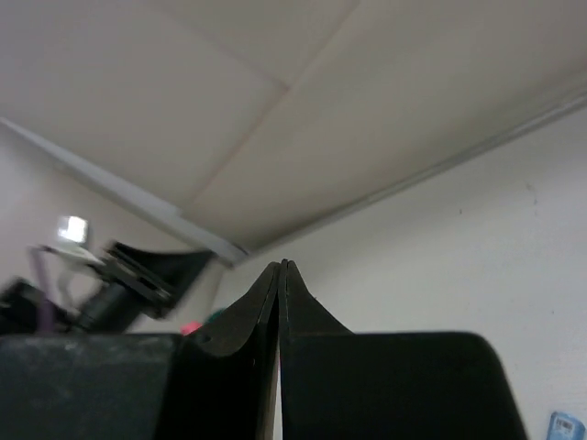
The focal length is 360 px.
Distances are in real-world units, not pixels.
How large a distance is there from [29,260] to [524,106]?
3.404 feet

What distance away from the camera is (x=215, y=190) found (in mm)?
931

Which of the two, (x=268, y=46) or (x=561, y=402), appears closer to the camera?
(x=561, y=402)

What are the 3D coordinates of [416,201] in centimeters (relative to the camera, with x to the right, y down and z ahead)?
(23.6, -4.2, 70.4)

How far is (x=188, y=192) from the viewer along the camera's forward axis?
98.2 cm

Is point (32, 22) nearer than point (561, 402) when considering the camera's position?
No

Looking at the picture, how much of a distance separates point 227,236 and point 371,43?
0.733m

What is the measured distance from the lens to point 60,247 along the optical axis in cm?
38.3

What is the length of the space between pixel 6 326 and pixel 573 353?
1.857 ft

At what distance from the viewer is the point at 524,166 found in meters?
0.577

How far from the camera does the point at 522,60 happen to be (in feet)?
1.810

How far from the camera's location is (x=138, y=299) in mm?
390

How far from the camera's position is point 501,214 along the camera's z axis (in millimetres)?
555

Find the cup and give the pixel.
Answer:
(217,316)

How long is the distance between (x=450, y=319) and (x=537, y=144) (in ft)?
1.059

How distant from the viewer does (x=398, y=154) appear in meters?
0.730

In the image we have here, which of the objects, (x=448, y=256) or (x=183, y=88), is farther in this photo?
(x=183, y=88)

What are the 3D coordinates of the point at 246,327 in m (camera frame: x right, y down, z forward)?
(-0.011, 0.023, 0.081)
